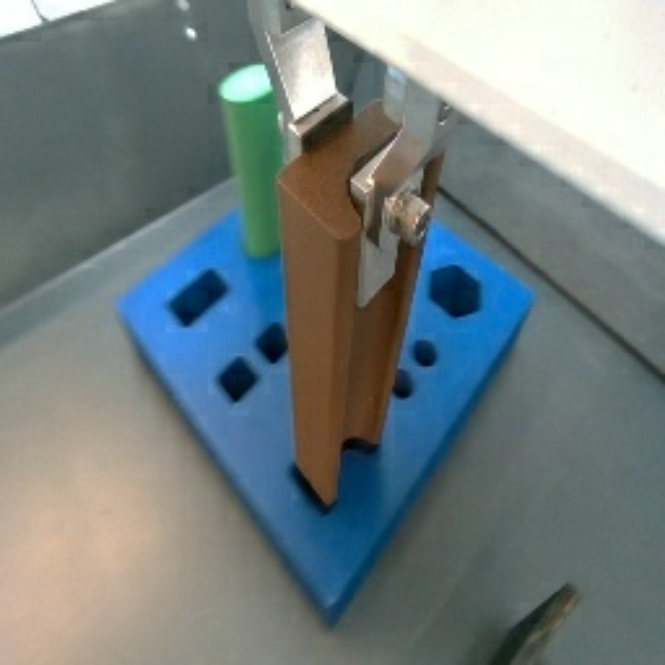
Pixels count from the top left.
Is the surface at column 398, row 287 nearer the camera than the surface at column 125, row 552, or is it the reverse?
The surface at column 398, row 287 is nearer the lens.
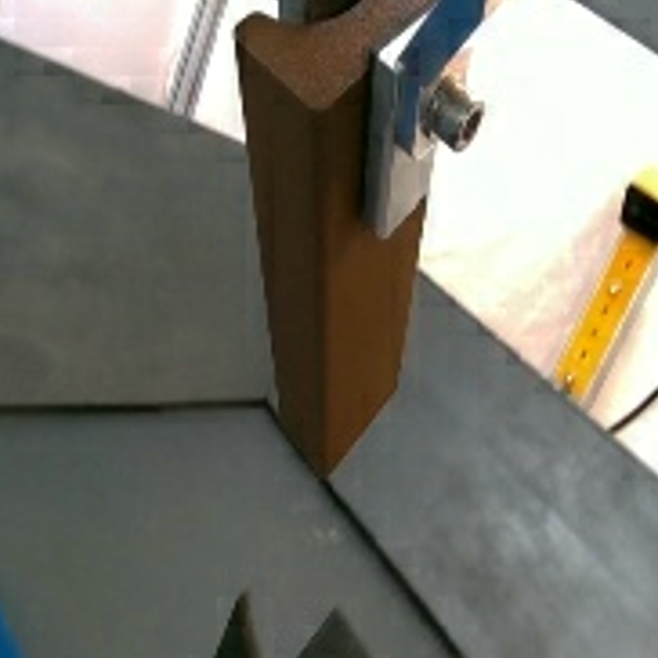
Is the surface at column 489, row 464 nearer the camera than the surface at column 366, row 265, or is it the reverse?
The surface at column 366, row 265 is nearer the lens.
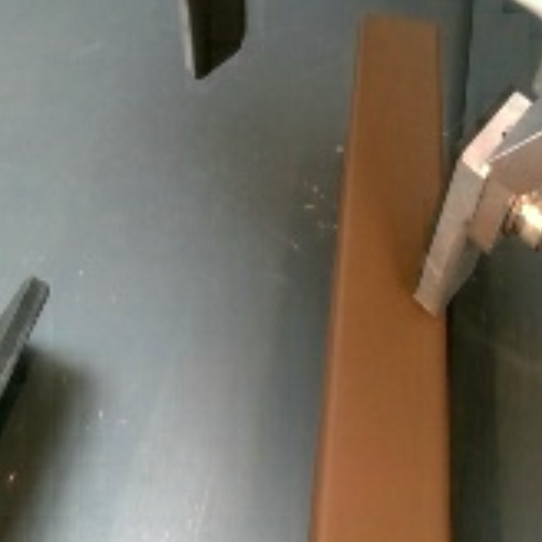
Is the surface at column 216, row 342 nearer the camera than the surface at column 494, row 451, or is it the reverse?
The surface at column 494, row 451 is nearer the lens.
